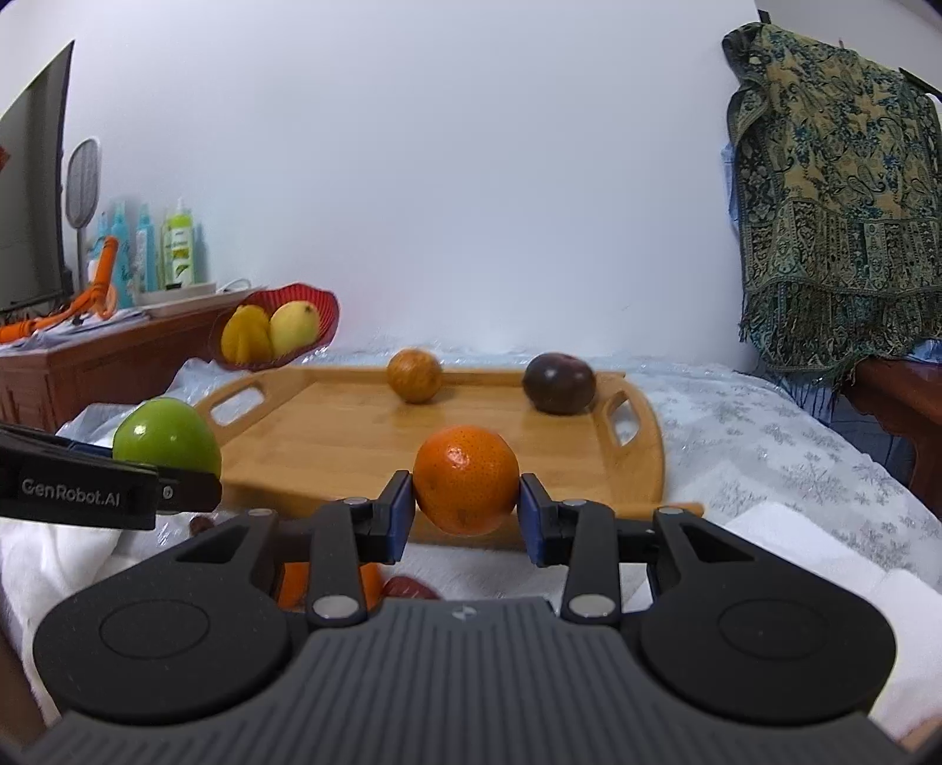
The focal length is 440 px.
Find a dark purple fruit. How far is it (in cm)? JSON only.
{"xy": [557, 381], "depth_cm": 36.0}
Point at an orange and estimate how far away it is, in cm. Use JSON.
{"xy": [465, 474], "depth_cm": 12.8}
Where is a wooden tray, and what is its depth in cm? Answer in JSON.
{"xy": [328, 434], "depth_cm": 34.8}
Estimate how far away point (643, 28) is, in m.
0.58
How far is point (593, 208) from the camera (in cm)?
70.2
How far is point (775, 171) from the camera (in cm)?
56.2
